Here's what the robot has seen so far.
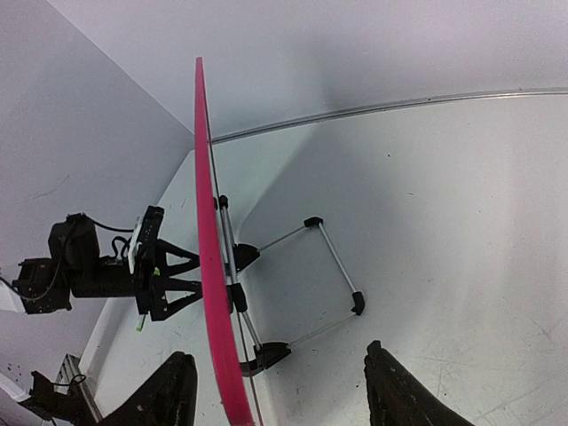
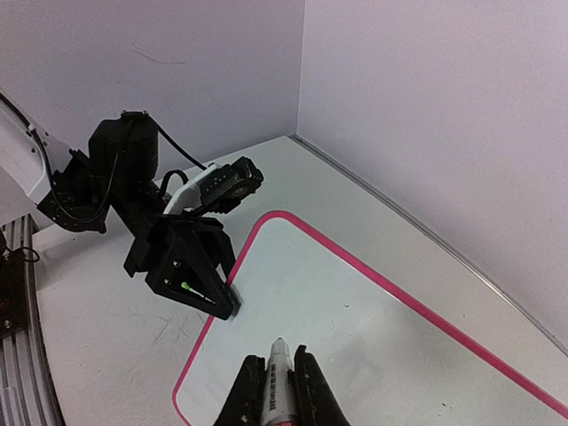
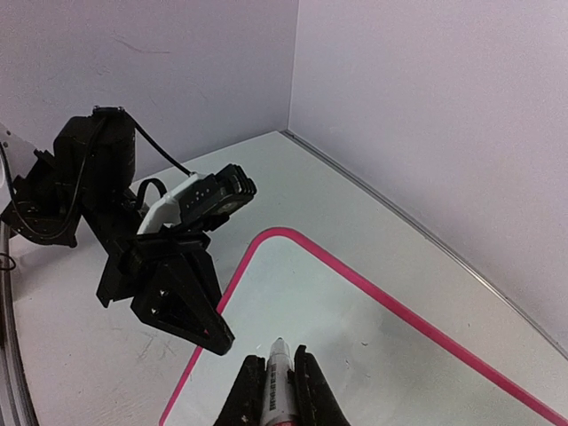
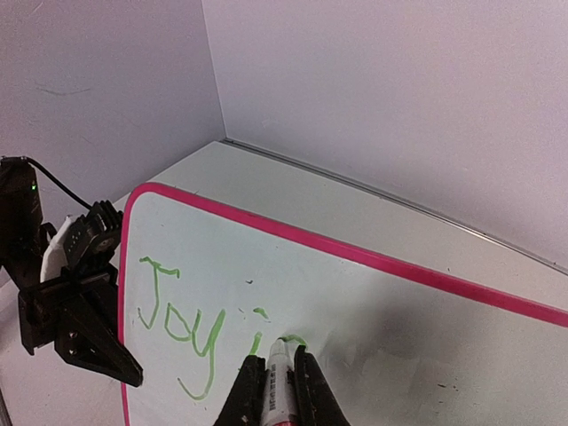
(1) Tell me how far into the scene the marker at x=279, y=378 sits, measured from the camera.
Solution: ~80mm
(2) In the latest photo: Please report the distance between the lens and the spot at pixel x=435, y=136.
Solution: ~452mm
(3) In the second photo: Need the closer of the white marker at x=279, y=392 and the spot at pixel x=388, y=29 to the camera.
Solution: the white marker at x=279, y=392
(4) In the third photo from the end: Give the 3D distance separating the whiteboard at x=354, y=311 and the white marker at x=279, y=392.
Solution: ~135mm
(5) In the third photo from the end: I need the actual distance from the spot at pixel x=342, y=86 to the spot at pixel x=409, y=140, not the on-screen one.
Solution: ~214mm
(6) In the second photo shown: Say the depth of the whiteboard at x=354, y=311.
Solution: ~196mm
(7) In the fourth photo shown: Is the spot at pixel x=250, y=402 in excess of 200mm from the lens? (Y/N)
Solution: N
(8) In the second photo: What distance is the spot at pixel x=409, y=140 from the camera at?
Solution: ~575mm
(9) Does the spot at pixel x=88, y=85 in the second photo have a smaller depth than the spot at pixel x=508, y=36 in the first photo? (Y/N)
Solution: N
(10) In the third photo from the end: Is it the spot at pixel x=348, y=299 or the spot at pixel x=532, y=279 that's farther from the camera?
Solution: the spot at pixel x=532, y=279
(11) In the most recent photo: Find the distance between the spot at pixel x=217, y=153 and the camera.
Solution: ~744mm
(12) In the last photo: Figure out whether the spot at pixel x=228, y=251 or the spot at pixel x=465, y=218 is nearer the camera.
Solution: the spot at pixel x=228, y=251
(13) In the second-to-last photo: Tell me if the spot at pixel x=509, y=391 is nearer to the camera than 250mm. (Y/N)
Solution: Y
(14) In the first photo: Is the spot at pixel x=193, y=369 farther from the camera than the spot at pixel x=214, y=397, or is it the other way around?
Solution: the spot at pixel x=214, y=397
